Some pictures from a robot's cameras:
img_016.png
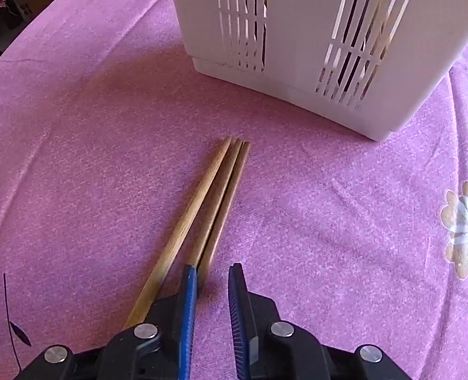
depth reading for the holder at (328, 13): 10 cm
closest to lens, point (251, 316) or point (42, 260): point (251, 316)
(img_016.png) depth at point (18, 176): 16 cm
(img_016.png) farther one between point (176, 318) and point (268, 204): point (268, 204)
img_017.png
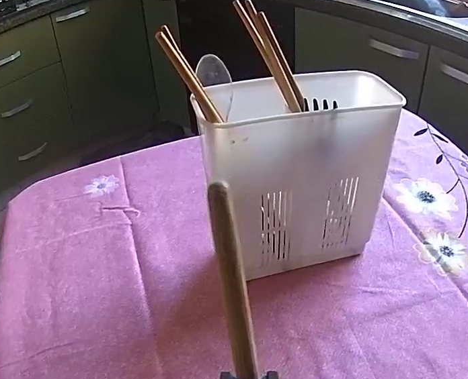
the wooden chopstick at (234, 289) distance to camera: 11 cm
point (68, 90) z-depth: 166 cm
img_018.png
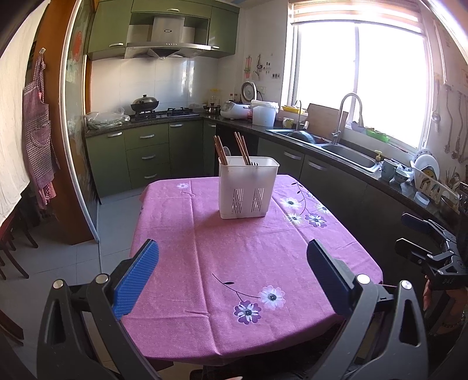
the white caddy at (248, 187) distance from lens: 44 cm
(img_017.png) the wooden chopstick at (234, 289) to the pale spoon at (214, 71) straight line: 21 cm
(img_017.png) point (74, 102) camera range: 170 cm
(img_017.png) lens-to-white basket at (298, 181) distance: 29 cm
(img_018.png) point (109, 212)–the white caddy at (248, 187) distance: 167 cm
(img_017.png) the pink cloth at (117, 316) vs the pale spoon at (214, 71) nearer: the pale spoon
